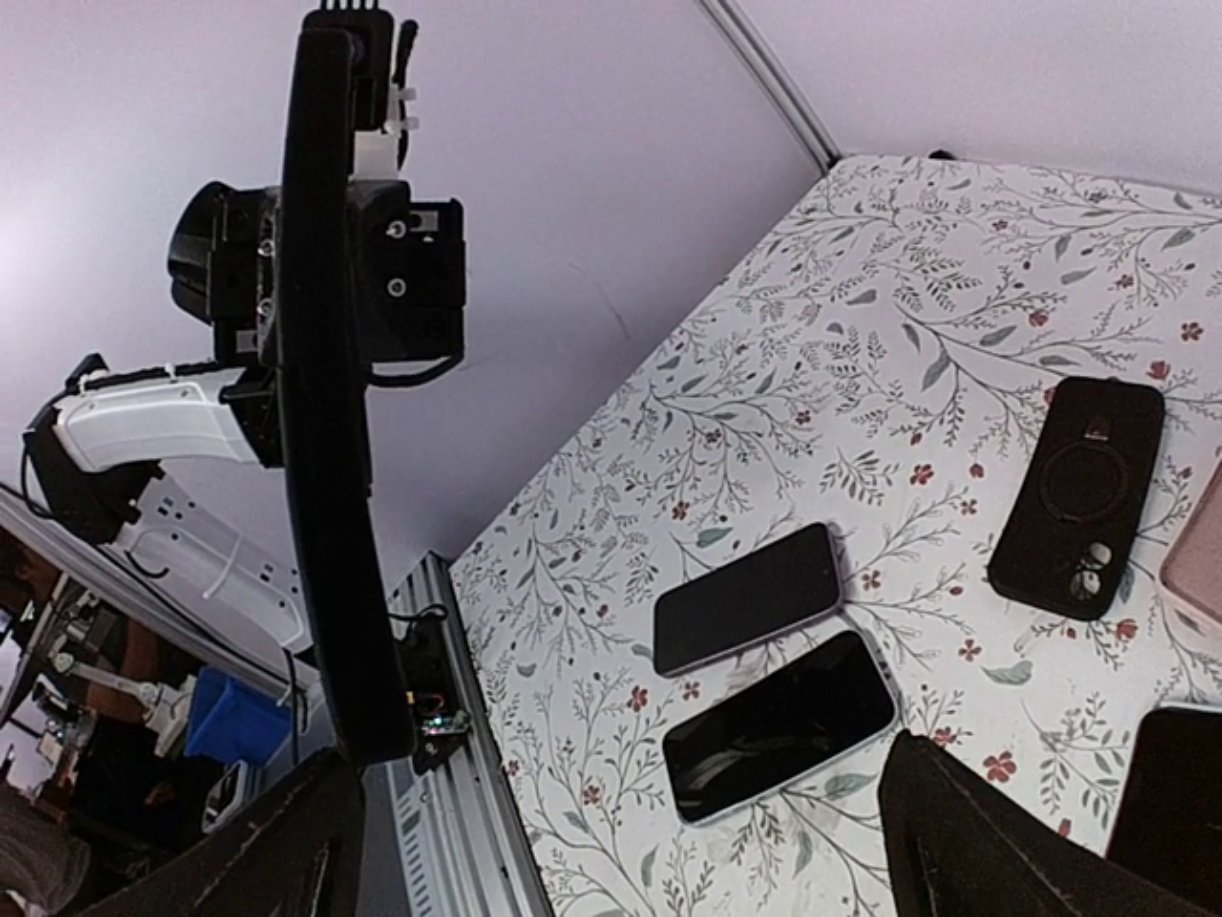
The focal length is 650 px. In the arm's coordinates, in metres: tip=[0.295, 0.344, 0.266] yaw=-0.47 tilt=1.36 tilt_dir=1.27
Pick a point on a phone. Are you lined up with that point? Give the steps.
Phone: at (829, 702)
Where the gripper would land if lowered straight down: (967, 893)
Error right in the picture ≈ -0.047 m
Error up in the picture ≈ 0.128 m
Picture right, in the arm's axes = (cos(yaw), sin(yaw)) = (cos(-0.47), sin(-0.47)) = (0.892, -0.453)
Picture up, in the arm's axes = (-sin(yaw), cos(yaw)) = (0.453, 0.892)
Move = error right × picture right + error up × picture up = -0.047 × (0.892, -0.453) + 0.128 × (0.453, 0.892) = (0.016, 0.135) m
Goal = tip + move = (0.295, 0.344) + (0.016, 0.135) = (0.311, 0.479) m
Distance to move = √(0.016² + 0.135²) = 0.136 m
Lined up (within 0.02 m)? 0.136 ≥ 0.02, so no
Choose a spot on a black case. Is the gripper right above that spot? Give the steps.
Black case: at (1058, 558)
Where the gripper would land if lowered straight down: (967, 893)
Error right in the picture ≈ 0.102 m
Error up in the picture ≈ 0.142 m
Picture right, in the arm's axes = (cos(yaw), sin(yaw)) = (cos(-0.47), sin(-0.47)) = (0.892, -0.453)
Picture up, in the arm's axes = (-sin(yaw), cos(yaw)) = (0.453, 0.892)
Move = error right × picture right + error up × picture up = 0.102 × (0.892, -0.453) + 0.142 × (0.453, 0.892) = (0.155, 0.080) m
Goal = tip + move = (0.295, 0.344) + (0.155, 0.080) = (0.450, 0.424) m
Distance to move = √(0.155² + 0.080²) = 0.174 m
Lined up (within 0.02 m)? 0.174 ≥ 0.02, so no
